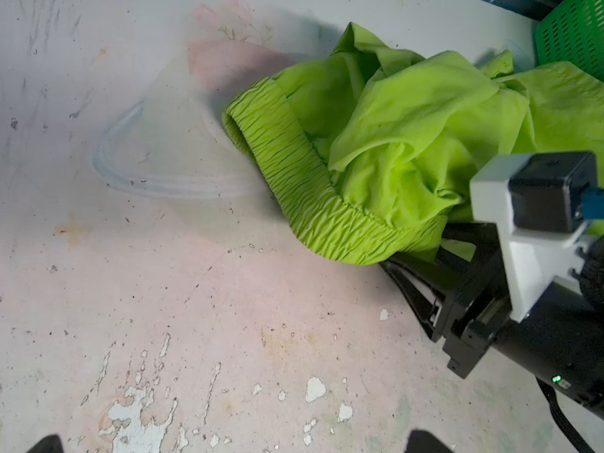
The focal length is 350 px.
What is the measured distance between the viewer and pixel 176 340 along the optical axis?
254 mm

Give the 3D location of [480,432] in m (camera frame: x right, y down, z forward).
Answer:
(0.183, 0.205, 0.403)

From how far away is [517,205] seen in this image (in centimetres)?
21.2

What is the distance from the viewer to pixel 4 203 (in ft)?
0.69

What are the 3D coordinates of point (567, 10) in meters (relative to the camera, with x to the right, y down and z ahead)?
(0.351, -0.275, 0.577)

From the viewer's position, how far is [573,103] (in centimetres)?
47.5

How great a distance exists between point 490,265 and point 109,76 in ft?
1.03

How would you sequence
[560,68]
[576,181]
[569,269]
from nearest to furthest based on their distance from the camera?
[576,181] < [569,269] < [560,68]

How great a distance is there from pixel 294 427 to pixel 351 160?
8.16 inches

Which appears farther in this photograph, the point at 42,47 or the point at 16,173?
the point at 42,47

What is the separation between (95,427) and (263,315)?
148 mm

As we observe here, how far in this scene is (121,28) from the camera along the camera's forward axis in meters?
0.28

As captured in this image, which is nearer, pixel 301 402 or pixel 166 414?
pixel 166 414

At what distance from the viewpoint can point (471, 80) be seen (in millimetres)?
272

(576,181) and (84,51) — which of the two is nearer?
(576,181)

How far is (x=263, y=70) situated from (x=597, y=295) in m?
0.30

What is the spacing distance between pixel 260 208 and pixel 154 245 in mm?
101

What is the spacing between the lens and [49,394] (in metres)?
0.20

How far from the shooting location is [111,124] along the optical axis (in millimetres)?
262

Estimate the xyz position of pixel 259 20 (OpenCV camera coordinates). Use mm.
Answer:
(-48, -196, 365)

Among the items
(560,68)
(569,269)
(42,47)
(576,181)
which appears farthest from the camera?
(560,68)

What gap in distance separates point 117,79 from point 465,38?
1.566ft

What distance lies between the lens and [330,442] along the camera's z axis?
1.005 ft
